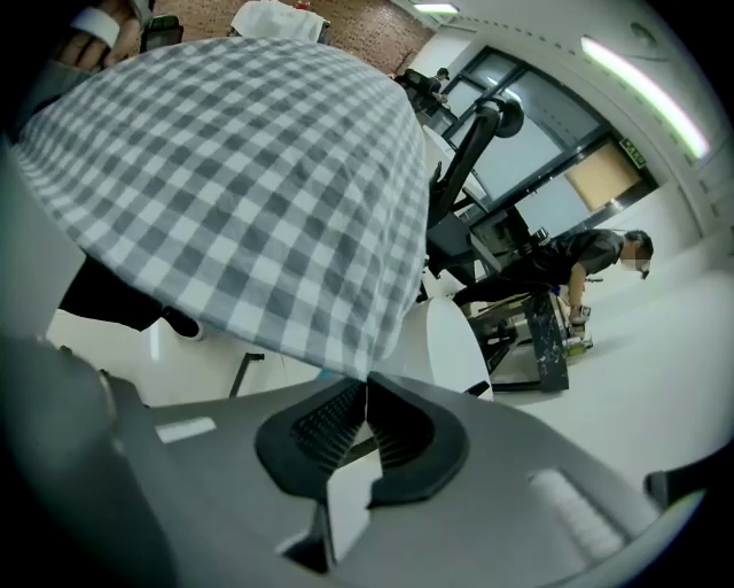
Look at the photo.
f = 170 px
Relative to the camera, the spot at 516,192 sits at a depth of 5.7 ft.
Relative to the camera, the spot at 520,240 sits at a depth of 6.3 ft.
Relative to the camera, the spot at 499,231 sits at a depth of 7.0 ft.
